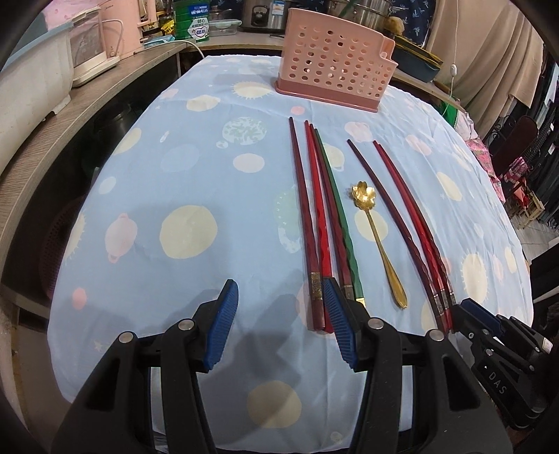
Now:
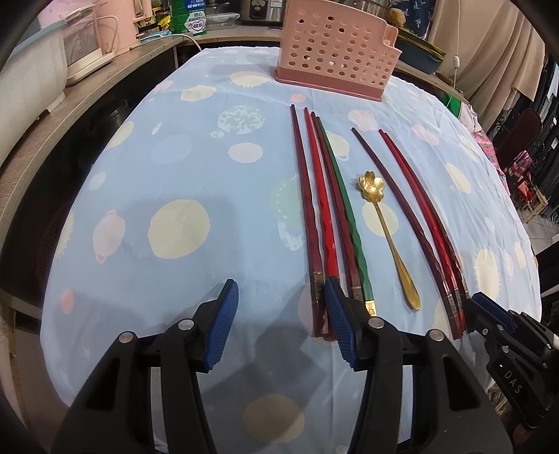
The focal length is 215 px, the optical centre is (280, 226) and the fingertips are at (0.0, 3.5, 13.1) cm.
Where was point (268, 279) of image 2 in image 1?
[268, 279]
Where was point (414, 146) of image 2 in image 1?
[407, 157]
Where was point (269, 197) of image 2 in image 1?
[270, 205]
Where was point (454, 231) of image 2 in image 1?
[442, 237]
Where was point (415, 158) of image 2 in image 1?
[407, 168]
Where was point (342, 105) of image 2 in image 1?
[339, 117]
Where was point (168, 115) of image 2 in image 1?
[175, 124]
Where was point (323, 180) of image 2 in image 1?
[320, 190]
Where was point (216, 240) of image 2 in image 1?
[222, 243]
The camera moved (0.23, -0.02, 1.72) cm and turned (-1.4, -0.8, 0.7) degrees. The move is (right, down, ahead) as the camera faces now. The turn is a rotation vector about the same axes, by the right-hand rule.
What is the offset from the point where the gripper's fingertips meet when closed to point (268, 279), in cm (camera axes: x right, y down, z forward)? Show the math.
In image 1: (268, 279)
Lens distortion: small
Corrected for the turn = (268, 279) rotated by (1.4, 0.8, -0.7) degrees = (272, 274)
Shift in y = 274 - 279 = -5 px, too small to triangulate
Depth by eye ≈ 12.8 cm
Right of the camera = (x - centre x) * depth / focal length = (268 - 280) * 12.8 / 215 = -0.7 cm
Down from the camera = (y - centre y) * depth / focal length = (279 - 226) * 12.8 / 215 = 3.2 cm
From the fingertips = (right, down, depth) - fingertips = (-0.7, 3.2, 12.8) - (0.0, 3.5, 13.1) = (-0.7, -0.3, -0.3) cm
Is that point where the fingertips would close? yes
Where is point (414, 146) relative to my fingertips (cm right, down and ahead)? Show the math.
In image 1: (407, 157)
Lens distortion: too large to triangulate
Depth by eye ≈ 22.5 cm
Right of the camera ≈ 17.4 cm
Down from the camera ≈ -10.3 cm
From the fingertips = (right, down, depth) - fingertips = (17.4, -10.3, 22.5) - (0.0, 3.5, 13.1) = (17.4, -13.8, 9.4) cm
Is that point where the fingertips would close? no
